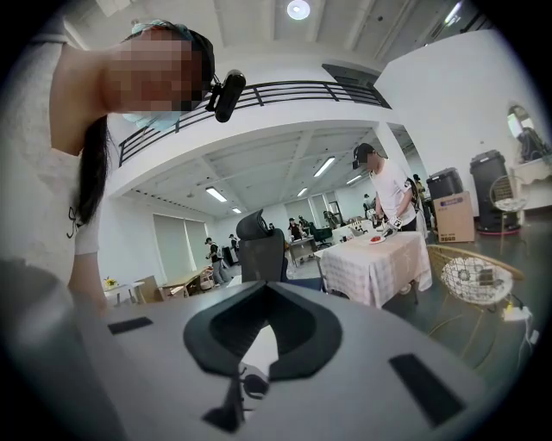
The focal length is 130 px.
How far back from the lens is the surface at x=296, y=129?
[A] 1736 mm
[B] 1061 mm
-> [A]
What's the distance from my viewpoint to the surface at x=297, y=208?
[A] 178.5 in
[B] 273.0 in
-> [A]
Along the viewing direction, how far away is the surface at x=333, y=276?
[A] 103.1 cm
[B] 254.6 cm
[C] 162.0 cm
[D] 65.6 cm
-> [A]
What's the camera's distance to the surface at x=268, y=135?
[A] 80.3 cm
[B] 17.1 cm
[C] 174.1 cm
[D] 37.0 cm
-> [C]
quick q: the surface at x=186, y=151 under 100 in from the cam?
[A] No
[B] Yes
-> [B]
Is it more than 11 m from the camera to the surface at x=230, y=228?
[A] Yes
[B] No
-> [B]
